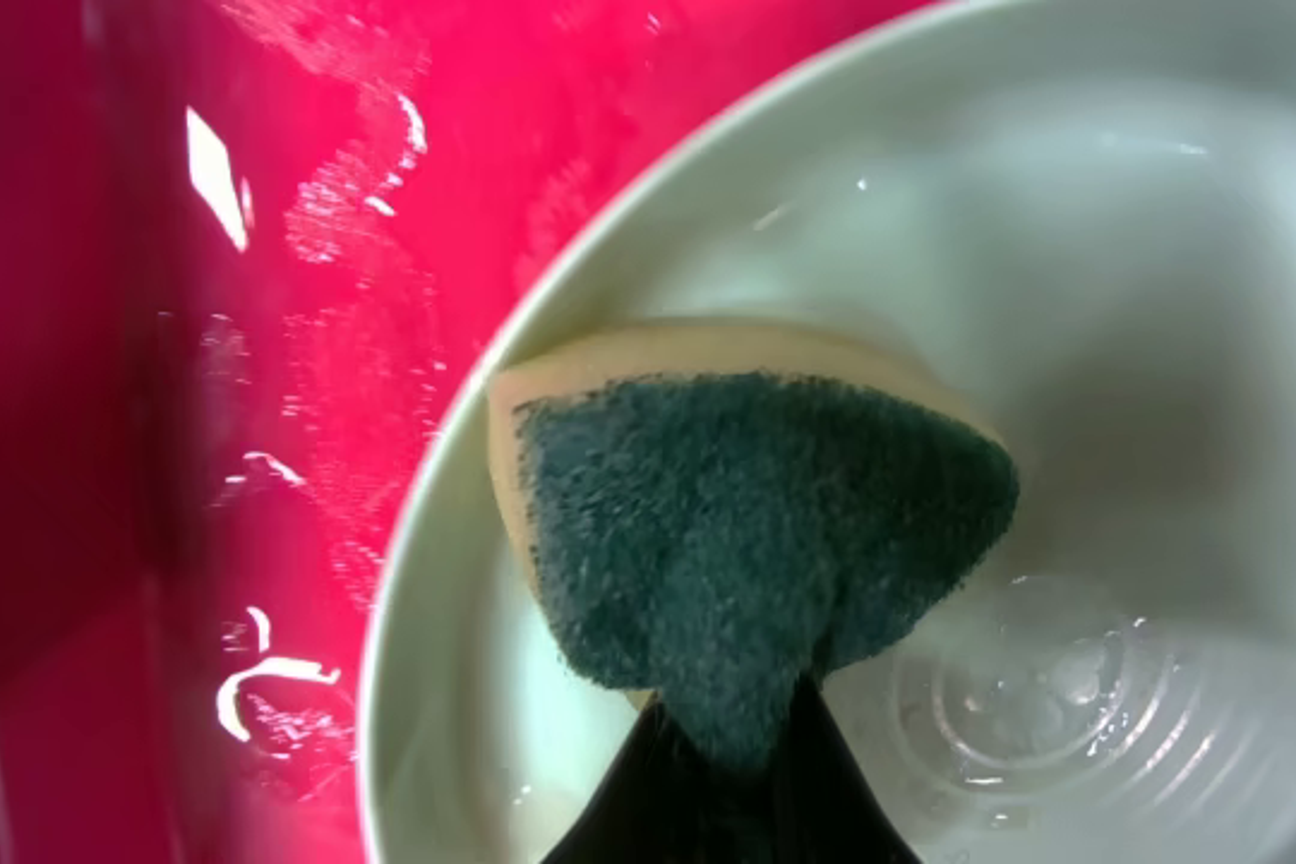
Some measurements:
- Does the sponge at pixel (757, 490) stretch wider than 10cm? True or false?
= False.
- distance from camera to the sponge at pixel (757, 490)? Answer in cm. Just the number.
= 8.0
